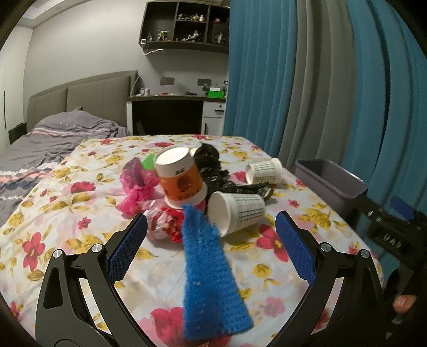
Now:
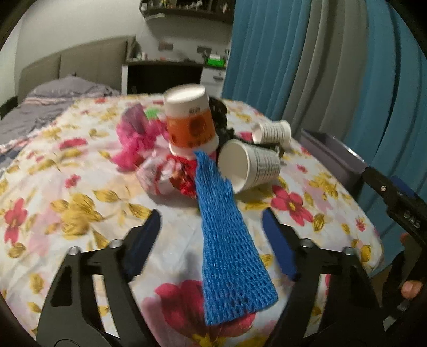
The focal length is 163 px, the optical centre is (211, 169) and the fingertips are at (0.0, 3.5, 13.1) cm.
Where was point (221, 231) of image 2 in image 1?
[202, 271]
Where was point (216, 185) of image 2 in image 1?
[201, 232]
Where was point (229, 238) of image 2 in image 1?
[210, 276]
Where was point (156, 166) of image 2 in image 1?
[152, 217]
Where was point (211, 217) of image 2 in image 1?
[194, 260]
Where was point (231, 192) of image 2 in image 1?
[217, 236]
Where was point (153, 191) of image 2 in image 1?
[150, 237]
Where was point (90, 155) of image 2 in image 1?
[98, 201]
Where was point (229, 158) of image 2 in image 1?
[215, 207]
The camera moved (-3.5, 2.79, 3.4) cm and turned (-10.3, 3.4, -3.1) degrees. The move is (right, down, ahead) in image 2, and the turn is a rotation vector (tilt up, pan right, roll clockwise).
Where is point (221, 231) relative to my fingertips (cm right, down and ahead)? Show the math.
Match in image 1: (202, 271)
Lens distortion: too large to triangulate
Depth ~ 14.1 cm
Right of the camera ~ 0.9 cm
Down from the camera ~ 5.6 cm
Offset = (right, down, depth) - fingertips = (0.9, 5.6, 14.1) - (0.0, 3.5, 13.1) = (0.9, 2.1, 1.0) cm
Between the fingers? no
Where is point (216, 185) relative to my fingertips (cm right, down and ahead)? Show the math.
Match in image 1: (201, 232)
Lens distortion: small
With the camera's turn undone = (201, 232) rotated by (10.3, -3.4, 3.1) degrees = (189, 200)
Parallax in x = 189 - 216 = -27 px
Pixels from centre = 189 - 211 = -22 px
Depth = (focal length * move right - pixels from centre * move ahead) / parallax = (163 * (-3.5) - (-22) * 3.4) / (-27) = (-570.5 - (-74.8)) / (-27) = -495.7 / (-27) = 18.4 cm
Right of the camera = (x - centre x) * depth / focal length = (216 - 211) * 18.4 / 163 = 0.6 cm
Down from the camera = (y - centre y) * depth / focal length = (185 - 169) * 18.4 / 163 = 1.8 cm
Offset = (right, down, depth) - fingertips = (0.6, 1.8, 18.4) - (0.0, 3.5, 13.1) = (0.6, -1.7, 5.3) cm
Between the fingers? no
